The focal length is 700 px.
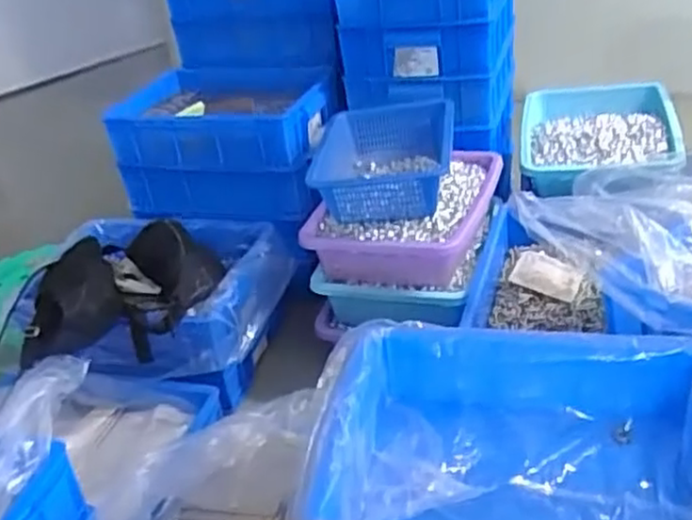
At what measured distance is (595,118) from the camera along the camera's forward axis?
1429mm

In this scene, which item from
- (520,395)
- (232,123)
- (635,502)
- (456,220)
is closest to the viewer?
(635,502)

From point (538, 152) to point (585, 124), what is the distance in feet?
0.402

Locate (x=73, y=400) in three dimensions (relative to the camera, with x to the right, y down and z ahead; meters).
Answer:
(-0.458, 0.237, 1.179)

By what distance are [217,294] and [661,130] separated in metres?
0.889

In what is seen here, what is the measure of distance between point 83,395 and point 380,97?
79.9cm

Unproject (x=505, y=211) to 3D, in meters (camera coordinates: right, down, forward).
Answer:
(0.298, -0.091, 1.315)

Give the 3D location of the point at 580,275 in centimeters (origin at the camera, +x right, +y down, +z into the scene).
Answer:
(39.5, 2.6, 118.5)

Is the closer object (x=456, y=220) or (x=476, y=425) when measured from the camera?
(x=476, y=425)

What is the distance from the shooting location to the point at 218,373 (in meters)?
1.148

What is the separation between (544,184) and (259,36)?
64.6 cm

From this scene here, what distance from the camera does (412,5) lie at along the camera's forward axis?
1.257 metres

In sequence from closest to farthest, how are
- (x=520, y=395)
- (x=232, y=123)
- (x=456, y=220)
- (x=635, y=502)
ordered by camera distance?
(x=635, y=502) → (x=520, y=395) → (x=456, y=220) → (x=232, y=123)

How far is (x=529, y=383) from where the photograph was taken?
818mm

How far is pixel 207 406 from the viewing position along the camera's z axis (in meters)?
1.141

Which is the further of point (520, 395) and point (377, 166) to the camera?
point (377, 166)

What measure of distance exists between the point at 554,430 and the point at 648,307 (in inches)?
7.63

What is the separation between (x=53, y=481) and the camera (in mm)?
768

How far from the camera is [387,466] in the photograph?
798mm

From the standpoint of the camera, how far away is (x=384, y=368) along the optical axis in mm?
839

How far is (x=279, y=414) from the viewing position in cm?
100.5

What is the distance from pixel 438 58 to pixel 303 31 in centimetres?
28.1
